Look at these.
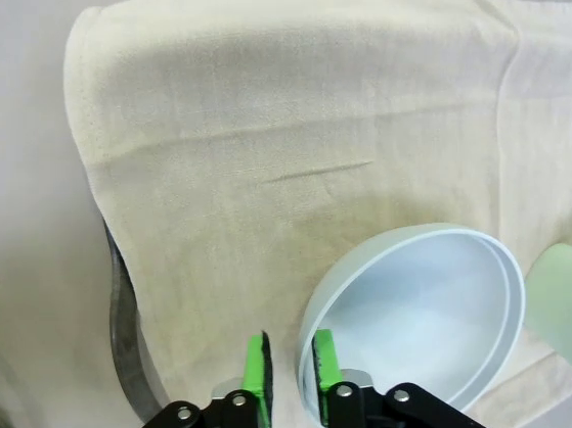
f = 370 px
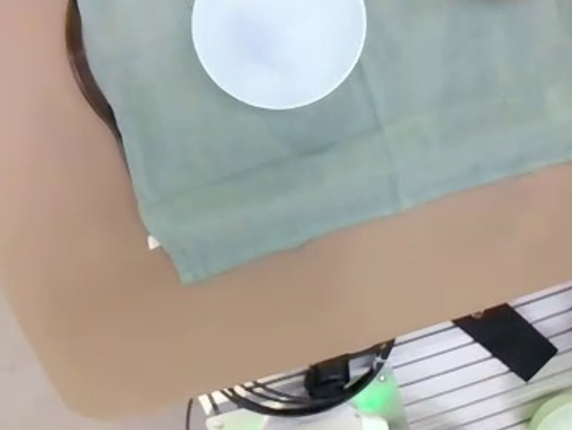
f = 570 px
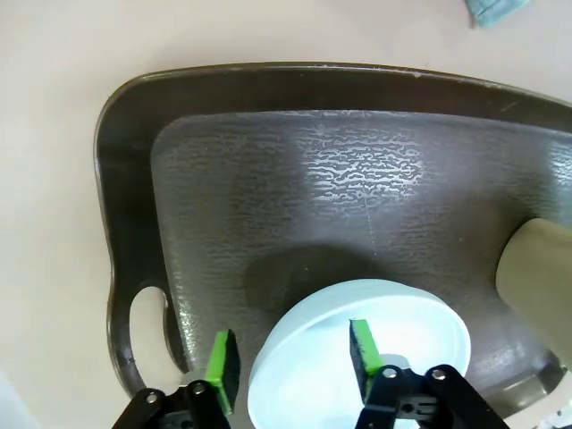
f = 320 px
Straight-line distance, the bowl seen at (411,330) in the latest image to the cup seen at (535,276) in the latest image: 4 in.
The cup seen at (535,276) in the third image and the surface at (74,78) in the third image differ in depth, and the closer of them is the surface at (74,78) in the third image.
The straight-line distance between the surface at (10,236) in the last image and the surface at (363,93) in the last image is 9 in.
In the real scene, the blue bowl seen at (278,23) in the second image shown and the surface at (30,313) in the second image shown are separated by 13 in, point to point.
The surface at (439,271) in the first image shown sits 7 in from the camera.
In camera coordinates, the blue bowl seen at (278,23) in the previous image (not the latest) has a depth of 15 in.
